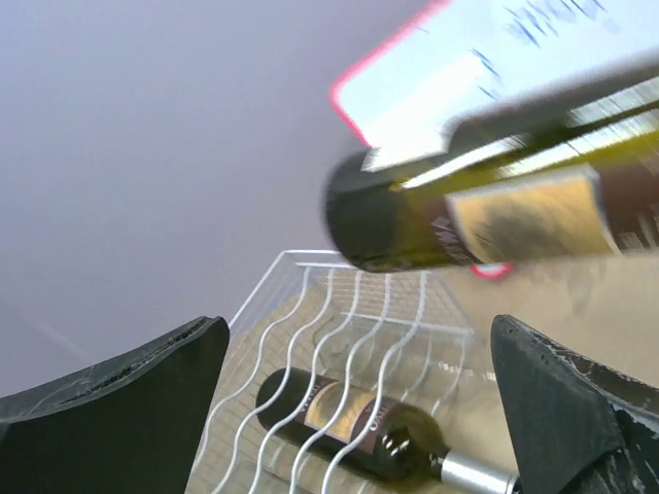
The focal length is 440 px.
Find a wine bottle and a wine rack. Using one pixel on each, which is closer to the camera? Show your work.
Wine bottle: at (647, 160), depth ≈ 14.7 cm
Wine rack: at (374, 329), depth ≈ 55.9 cm
Comparison: 14.7 < 55.9
Closer to the camera: wine bottle
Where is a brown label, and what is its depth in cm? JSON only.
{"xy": [325, 396], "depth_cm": 41.8}
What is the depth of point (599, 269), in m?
0.468
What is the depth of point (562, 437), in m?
0.093
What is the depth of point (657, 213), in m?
0.151
